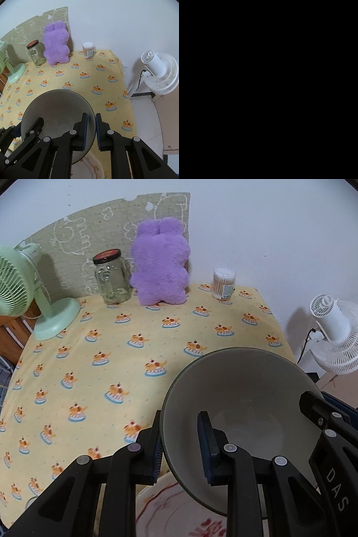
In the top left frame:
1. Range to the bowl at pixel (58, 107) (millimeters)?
153 mm.
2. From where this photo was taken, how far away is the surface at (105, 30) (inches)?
14.5 in.
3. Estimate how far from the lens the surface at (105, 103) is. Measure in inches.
11.1 in.
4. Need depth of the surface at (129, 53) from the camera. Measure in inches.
19.5 in.
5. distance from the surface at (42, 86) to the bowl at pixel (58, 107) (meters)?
0.236 m.
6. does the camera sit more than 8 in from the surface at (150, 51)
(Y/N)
Y.
